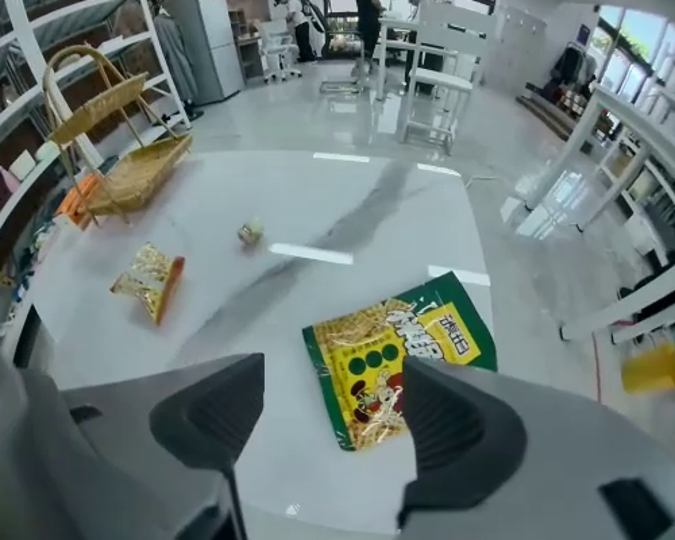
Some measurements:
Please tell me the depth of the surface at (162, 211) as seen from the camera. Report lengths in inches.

The estimated depth of the surface at (162, 211) from the camera is 11.5 in.

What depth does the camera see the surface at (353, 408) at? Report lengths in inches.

In this image, the depth of the surface at (353, 408) is roughly 6.2 in.

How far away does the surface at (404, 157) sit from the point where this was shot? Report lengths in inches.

By my estimate, the surface at (404, 157) is 42.0 in from the camera.

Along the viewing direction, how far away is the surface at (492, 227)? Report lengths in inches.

By my estimate, the surface at (492, 227) is 32.2 in from the camera.

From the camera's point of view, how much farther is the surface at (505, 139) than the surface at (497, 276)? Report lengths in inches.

The distance from the camera to the surface at (505, 139) minus the distance to the surface at (497, 276) comes out to 24.4 in.

